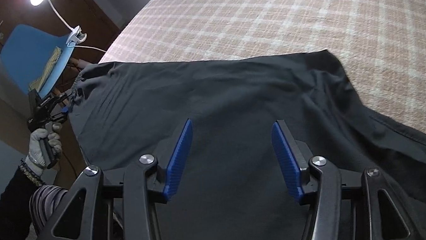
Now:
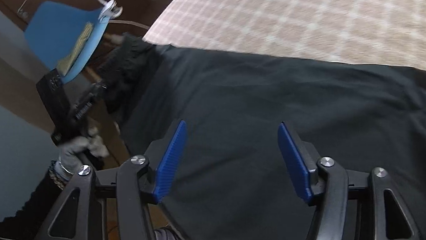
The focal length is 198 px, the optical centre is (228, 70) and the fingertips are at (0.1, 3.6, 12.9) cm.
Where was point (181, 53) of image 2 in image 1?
[123, 67]
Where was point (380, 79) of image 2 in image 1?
[269, 67]
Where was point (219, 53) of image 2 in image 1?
[149, 64]
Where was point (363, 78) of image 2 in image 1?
[252, 69]
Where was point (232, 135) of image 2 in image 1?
[151, 126]
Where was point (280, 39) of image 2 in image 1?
[195, 49]
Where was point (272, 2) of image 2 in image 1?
[196, 20]
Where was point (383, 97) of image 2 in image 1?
[271, 82]
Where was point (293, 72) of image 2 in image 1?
[197, 71]
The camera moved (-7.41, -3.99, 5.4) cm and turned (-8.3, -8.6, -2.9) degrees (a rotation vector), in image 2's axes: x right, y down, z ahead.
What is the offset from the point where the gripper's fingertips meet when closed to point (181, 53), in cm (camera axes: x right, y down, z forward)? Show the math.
In image 1: (123, 67)
Lens distortion: too large to triangulate
Estimated depth ≈ 33.5 cm
Right of the camera ≈ -8.2 cm
Down from the camera ≈ -3.0 cm
From the fingertips = (right, down, depth) - fingertips = (-8.2, -3.0, 33.5) - (0.1, 3.6, 12.9) = (-8.3, -6.6, 20.6) cm
Between the fingers? no
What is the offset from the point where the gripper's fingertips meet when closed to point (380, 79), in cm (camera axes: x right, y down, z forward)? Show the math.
In image 1: (269, 67)
Lens distortion: too large to triangulate
Estimated depth ≈ 15.5 cm
Right of the camera ≈ 15.4 cm
Down from the camera ≈ 0.9 cm
From the fingertips = (right, down, depth) - fingertips = (15.4, 0.9, 15.5) - (0.1, 3.6, 12.9) = (15.3, -2.7, 2.6) cm
Between the fingers? no
